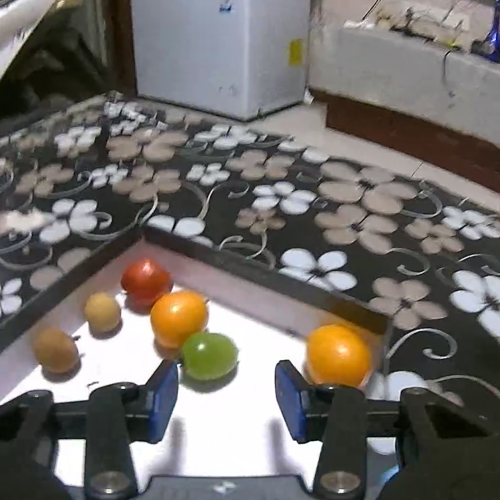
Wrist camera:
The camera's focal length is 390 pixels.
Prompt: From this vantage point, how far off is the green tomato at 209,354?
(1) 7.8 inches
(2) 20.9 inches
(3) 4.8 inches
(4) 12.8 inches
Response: 1

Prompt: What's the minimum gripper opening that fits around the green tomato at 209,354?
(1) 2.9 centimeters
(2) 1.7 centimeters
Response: 1

